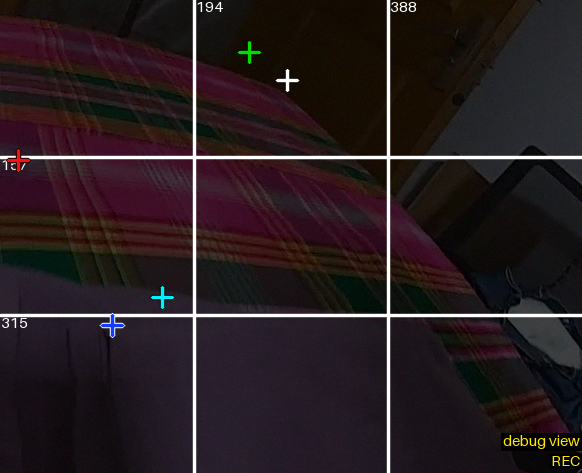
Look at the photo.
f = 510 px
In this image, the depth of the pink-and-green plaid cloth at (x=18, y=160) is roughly 0.260 meters.
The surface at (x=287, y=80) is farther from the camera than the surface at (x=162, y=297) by 1.229 meters.
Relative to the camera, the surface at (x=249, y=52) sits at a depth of 1.669 meters.
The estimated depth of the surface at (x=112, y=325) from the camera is 0.164 meters.
